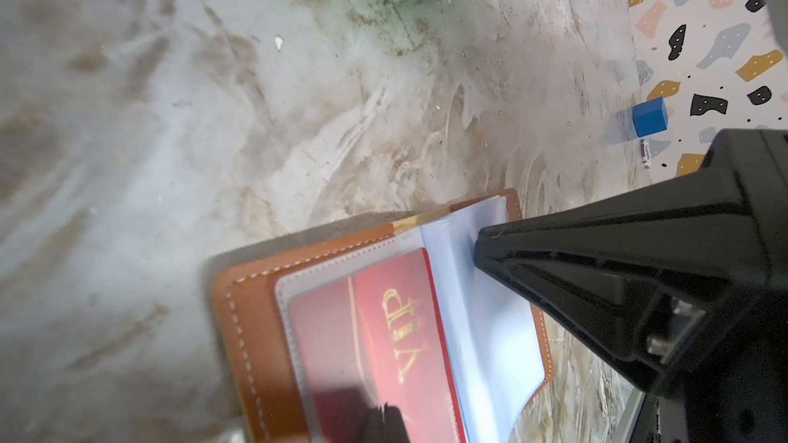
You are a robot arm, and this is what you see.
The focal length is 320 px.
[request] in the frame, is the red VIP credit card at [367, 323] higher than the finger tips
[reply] Yes.
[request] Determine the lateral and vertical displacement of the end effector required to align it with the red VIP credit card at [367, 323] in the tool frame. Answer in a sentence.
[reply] Shift 0.005 m to the left and 0.022 m up.
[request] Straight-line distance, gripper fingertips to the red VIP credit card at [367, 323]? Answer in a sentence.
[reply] Distance is 0.028 m.
